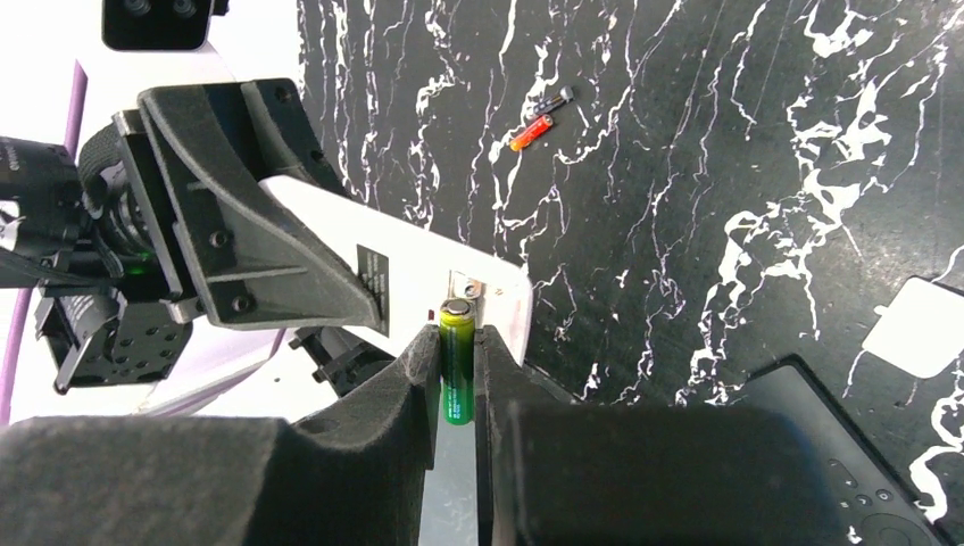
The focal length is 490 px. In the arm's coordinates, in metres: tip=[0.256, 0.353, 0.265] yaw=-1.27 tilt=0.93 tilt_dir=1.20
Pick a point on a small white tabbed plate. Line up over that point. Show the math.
Small white tabbed plate: at (915, 338)
Going straight down, the gripper lands at: (507, 314)
Offset right in the image: about 0.096 m
Offset up in the image: about -0.056 m
Image right, in the arm's axes = (cos(yaw), sin(yaw)) = (cos(-1.27), sin(-1.27)) = (0.296, -0.955)
Image up, in the arm's axes = (-sin(yaw), cos(yaw)) = (0.955, 0.296)
Move = offset right * image right + offset up * image up = 0.096 * (0.296, -0.955) + (-0.056) * (0.955, 0.296) = (-0.025, -0.108) m
New position = tip + move = (0.256, 0.353) + (-0.025, -0.108) = (0.231, 0.245) m
Length of the move = sqrt((-0.025)^2 + (-0.108)^2) = 0.111 m
Lined up before moving (within 0.02 m)? 0.111 >= 0.02, so no
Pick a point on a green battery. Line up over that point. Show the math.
Green battery: at (456, 321)
Going straight down, the gripper lands at: (507, 314)
Offset right in the image: about 0.008 m (measured parallel to the ground, though from here the point appears left of the landing spot)
Offset up in the image: about 0.010 m
Image right, in the arm's axes = (cos(yaw), sin(yaw)) = (cos(-1.27), sin(-1.27)) = (0.296, -0.955)
Image up, in the arm's axes = (-sin(yaw), cos(yaw)) = (0.955, 0.296)
Move = offset right * image right + offset up * image up = 0.008 * (0.296, -0.955) + 0.010 * (0.955, 0.296) = (0.012, -0.005) m
New position = tip + move = (0.256, 0.353) + (0.012, -0.005) = (0.268, 0.348) m
Length of the move = sqrt(0.012^2 + (-0.005)^2) = 0.013 m
Lined up before moving (within 0.02 m)? 0.013 < 0.02, so yes
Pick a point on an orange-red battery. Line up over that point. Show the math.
Orange-red battery: at (540, 125)
Going straight down, the gripper lands at: (507, 314)
Offset right in the image: about -0.159 m (measured parallel to the ground, though from here the point appears right of the landing spot)
Offset up in the image: about 0.046 m
Image right, in the arm's axes = (cos(yaw), sin(yaw)) = (cos(-1.27), sin(-1.27)) = (0.296, -0.955)
Image up, in the arm's axes = (-sin(yaw), cos(yaw)) = (0.955, 0.296)
Move = offset right * image right + offset up * image up = -0.159 * (0.296, -0.955) + 0.046 * (0.955, 0.296) = (-0.003, 0.165) m
New position = tip + move = (0.256, 0.353) + (-0.003, 0.165) = (0.253, 0.518) m
Length of the move = sqrt((-0.003)^2 + 0.165^2) = 0.165 m
Lined up before moving (within 0.02 m)? 0.165 >= 0.02, so no
